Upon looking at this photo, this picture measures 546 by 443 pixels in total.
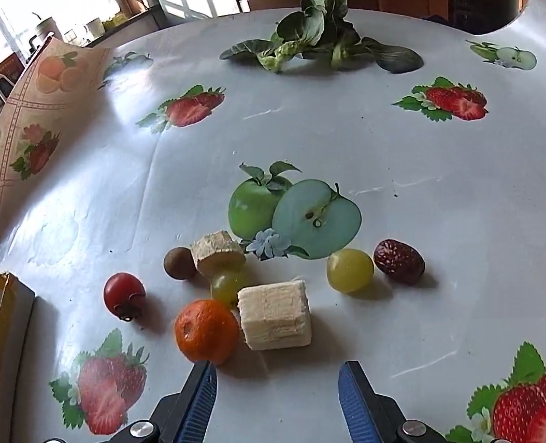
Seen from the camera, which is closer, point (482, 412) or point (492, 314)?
point (482, 412)

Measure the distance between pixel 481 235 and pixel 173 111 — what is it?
0.985 ft

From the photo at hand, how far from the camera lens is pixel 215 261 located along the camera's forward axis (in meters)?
0.18

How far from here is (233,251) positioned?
0.18 meters

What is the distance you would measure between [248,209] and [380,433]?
0.18 metres

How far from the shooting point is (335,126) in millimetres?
257

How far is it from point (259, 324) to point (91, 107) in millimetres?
404

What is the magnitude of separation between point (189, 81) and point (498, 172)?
32.4cm

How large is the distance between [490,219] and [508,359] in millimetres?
94

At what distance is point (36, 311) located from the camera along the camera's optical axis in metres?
0.23

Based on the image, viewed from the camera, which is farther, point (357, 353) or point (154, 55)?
point (154, 55)

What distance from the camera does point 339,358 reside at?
5.86 inches

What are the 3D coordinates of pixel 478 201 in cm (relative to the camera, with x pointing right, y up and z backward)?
(14.0, 2.1, -18.6)

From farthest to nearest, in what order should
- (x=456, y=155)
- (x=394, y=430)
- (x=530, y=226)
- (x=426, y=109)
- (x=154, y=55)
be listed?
(x=154, y=55) → (x=426, y=109) → (x=456, y=155) → (x=530, y=226) → (x=394, y=430)

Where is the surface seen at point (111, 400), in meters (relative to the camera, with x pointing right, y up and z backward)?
(-0.106, -0.109, -0.162)

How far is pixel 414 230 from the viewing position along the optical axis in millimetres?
187

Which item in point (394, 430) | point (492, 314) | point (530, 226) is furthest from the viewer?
point (530, 226)

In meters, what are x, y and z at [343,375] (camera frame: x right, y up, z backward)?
(0.026, -0.056, -0.106)

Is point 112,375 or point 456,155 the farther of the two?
point 456,155

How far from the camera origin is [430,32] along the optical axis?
0.34 metres

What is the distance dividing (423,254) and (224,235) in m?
0.12

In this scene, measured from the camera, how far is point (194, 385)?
0.294 feet

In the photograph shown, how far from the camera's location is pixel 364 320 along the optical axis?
15.9 centimetres
